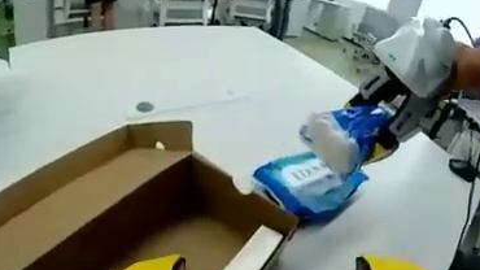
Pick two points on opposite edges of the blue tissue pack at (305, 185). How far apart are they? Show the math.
Physical span ≈ 14.1 cm
Edge pixels: (261, 167), (345, 201)
Apparent span = √((345 - 261)² + (201 - 167)²) = 91 px
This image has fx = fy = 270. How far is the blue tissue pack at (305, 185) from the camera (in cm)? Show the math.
Depth = focal length × physical span / apparent span = 270 × 14.1 / 91 = 41.8 cm
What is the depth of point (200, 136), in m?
0.49
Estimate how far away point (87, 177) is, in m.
0.32
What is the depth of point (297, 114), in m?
0.65
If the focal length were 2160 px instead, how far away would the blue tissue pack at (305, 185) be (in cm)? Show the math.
Depth = focal length × physical span / apparent span = 2160 × 14.1 / 91 = 334.7 cm
